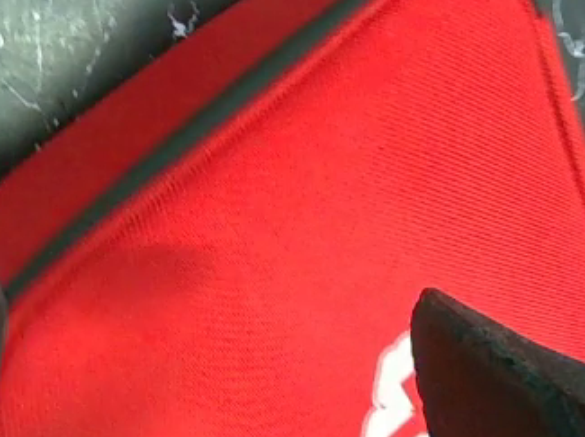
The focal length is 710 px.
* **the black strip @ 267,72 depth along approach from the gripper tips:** 0.07 m
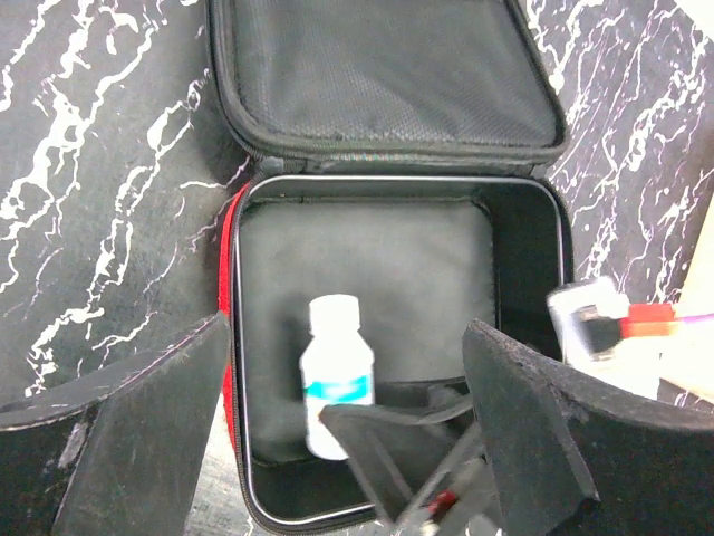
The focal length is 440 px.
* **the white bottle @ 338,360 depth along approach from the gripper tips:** 0.05 m
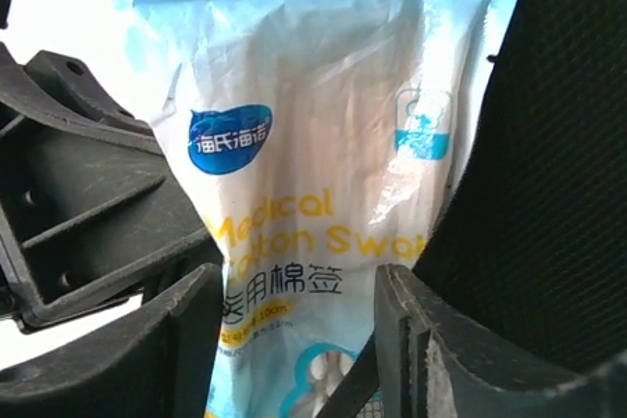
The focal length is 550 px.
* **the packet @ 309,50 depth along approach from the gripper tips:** 0.03 m
